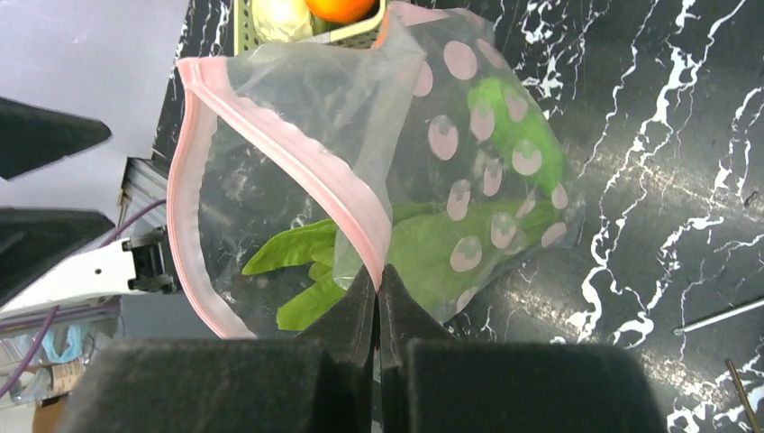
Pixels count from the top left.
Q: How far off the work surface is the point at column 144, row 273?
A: Its height is 14.5 centimetres.
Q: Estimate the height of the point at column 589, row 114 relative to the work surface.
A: It's 0.0 centimetres up.
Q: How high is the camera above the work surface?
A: It's 40.8 centimetres up.
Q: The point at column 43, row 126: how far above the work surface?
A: Its height is 29.7 centimetres.
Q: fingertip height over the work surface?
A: I'd estimate 27.9 centimetres.
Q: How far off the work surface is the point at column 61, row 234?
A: Its height is 31.3 centimetres.
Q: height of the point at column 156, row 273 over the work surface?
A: It's 13.6 centimetres up.
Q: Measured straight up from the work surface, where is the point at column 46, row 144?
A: It's 29.3 centimetres up.
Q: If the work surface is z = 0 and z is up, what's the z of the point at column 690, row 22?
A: Its height is 0.0 centimetres.
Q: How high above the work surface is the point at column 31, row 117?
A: It's 30.4 centimetres up.
